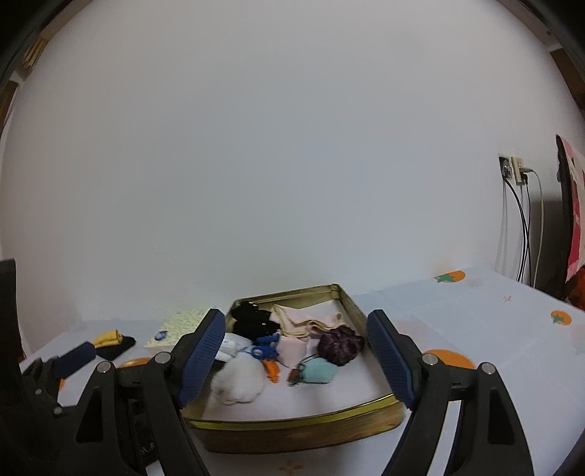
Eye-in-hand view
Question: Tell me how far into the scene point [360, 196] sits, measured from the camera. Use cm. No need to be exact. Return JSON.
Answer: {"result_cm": 45}

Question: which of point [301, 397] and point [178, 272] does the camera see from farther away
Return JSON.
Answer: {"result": "point [178, 272]"}

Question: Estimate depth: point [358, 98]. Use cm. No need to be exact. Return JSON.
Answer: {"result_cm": 38}

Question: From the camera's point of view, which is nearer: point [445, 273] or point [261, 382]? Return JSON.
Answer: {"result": "point [261, 382]"}

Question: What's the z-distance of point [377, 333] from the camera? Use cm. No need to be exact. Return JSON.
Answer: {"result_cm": 10}

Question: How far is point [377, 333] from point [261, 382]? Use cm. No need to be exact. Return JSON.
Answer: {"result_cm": 17}

